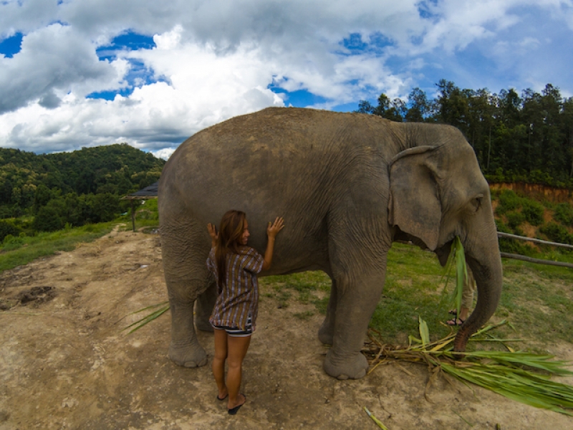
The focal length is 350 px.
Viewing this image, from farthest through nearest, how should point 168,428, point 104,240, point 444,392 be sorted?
point 104,240 > point 444,392 > point 168,428

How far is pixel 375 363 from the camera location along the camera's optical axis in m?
3.82

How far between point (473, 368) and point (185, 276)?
3.13m

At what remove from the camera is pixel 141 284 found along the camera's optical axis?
6043 mm

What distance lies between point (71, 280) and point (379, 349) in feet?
17.9

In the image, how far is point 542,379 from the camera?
138 inches

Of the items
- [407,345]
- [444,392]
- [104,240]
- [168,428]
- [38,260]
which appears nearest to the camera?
[168,428]

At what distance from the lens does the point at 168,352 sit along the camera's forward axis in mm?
3863

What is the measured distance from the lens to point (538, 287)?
256 inches

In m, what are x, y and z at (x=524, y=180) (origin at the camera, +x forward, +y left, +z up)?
(29.48, -19.90, 2.84)

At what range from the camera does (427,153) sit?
10.7 feet

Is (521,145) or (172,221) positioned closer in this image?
(172,221)

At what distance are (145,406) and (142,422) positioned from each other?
193 mm

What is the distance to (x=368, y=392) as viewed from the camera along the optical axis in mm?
3359

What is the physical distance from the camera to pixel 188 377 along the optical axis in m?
3.54

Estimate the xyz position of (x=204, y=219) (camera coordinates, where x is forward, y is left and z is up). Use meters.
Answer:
(3.23, 0.75, -0.04)

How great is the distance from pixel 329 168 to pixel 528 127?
3455 cm

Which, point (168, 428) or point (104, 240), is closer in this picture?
point (168, 428)

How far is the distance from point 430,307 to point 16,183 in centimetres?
7449

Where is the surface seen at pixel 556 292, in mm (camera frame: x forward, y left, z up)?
(6309, -4821, -1389)

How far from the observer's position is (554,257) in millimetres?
9922

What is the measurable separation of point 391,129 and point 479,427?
274 centimetres
